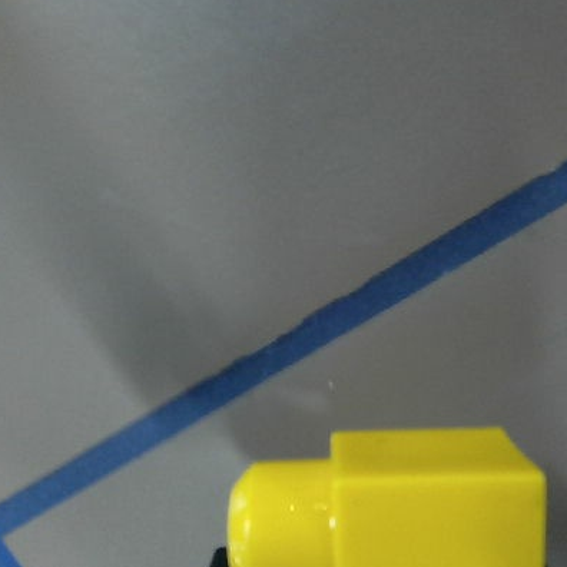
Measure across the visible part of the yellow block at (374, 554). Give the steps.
Real size ≈ 5.9 cm
Edge pixels: (226, 554), (544, 554)
Size in pixels = 544 - 226 = 318 px
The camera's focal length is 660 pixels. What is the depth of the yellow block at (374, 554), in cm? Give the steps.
Depth = focal length · real size / size in pixels = 660 · 5.9 / 318 = 12.2 cm
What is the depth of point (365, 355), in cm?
19.6
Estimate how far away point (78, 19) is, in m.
0.18
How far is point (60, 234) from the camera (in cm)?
19.6
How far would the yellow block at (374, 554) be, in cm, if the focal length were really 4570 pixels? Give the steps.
Depth = focal length · real size / size in pixels = 4570 · 5.9 / 318 = 84.8 cm
